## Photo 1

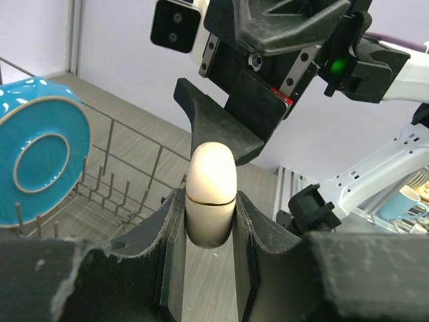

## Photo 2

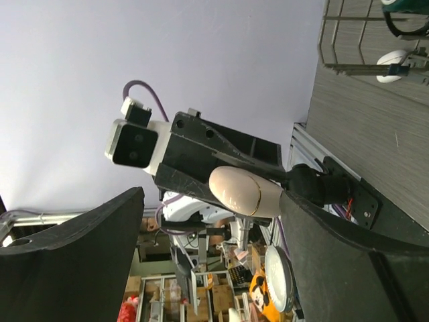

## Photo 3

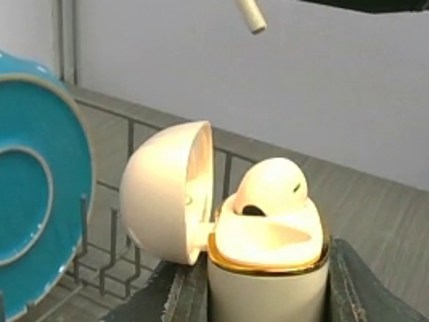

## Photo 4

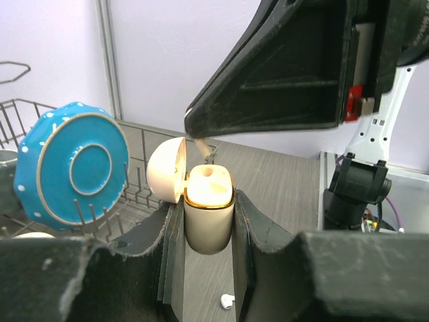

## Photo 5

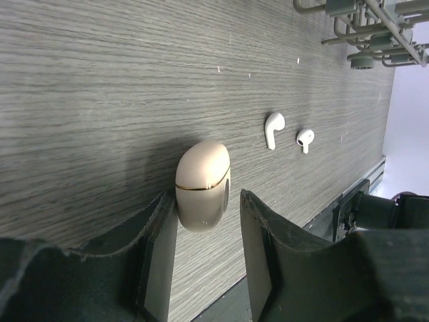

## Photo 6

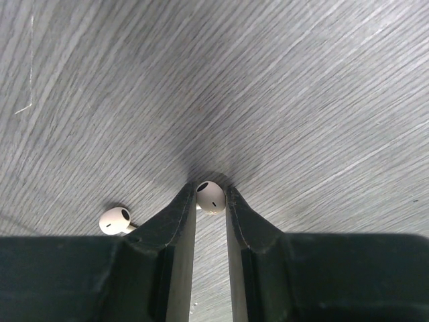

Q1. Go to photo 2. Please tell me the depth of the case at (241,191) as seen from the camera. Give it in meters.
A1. 0.157

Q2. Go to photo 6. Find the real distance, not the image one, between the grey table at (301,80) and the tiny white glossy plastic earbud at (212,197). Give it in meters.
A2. 0.073

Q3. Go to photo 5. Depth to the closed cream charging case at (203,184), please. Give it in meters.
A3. 0.123

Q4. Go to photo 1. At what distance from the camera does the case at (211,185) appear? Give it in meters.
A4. 0.109

